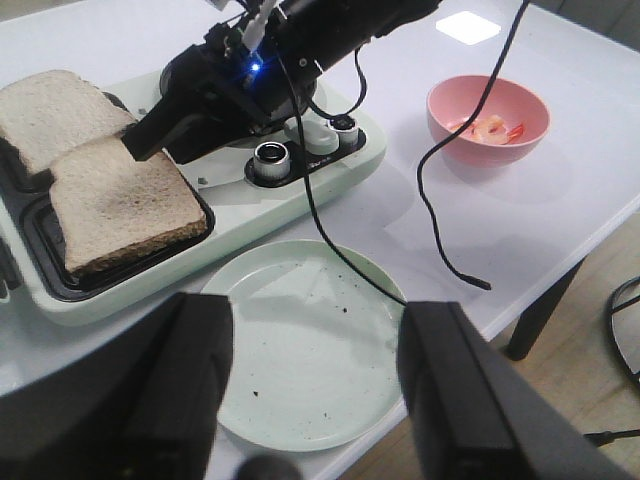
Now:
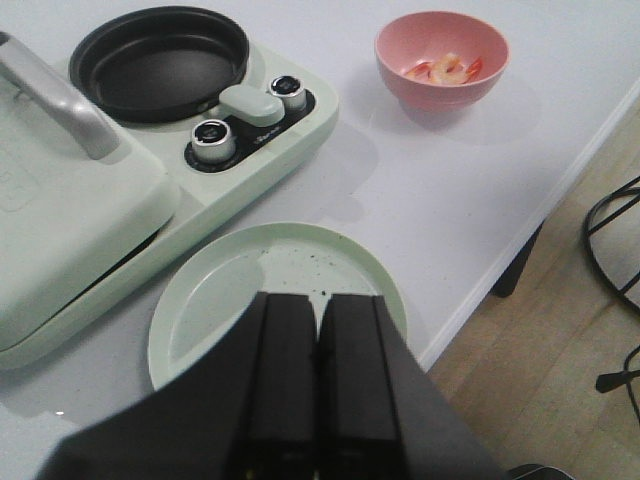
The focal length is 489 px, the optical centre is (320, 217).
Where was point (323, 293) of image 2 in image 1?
[344, 310]
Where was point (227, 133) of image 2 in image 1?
[285, 156]
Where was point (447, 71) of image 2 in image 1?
[490, 131]
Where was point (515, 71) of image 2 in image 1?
[554, 141]
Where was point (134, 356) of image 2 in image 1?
hidden
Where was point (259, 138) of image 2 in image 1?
[311, 164]
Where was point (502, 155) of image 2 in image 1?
[529, 215]
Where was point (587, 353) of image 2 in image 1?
[592, 431]
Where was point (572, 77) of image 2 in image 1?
[607, 155]
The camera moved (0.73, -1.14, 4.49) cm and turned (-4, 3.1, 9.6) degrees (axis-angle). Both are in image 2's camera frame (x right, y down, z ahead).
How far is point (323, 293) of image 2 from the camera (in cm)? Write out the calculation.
Same point in image 1: (344, 310)
Lens distortion: small
Without the rotation = (344, 310) rotated by (4, -3.1, -9.6) degrees = (330, 272)
Disparity in y = 272 - 293 = -21 px
Pixels from centre = 272 - 217 = 55 px
Depth = (focal length * move down - pixels from centre * move ahead) / disparity = (489 * (-1.14) - 55 * 4.49) / (-21) = (-557.46 - 246.95) / (-21) = -804.41 / (-21) = 38.3 cm
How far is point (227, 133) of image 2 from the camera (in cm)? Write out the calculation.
Same point in image 1: (285, 156)
Lens distortion: small
Without the rotation = (285, 156) rotated by (4, -3.1, -9.6) degrees = (245, 130)
Disparity in x = 245 - 227 = 18 px
Pixels from centre = 245 - 320 = -75 px
Depth = (focal length * move right - pixels from centre * move ahead) / disparity = (489 * 0.73 - (-75) * 4.49) / 18 = (356.97 - (-336.75)) / 18 = 693.72 / 18 = 38.5 cm
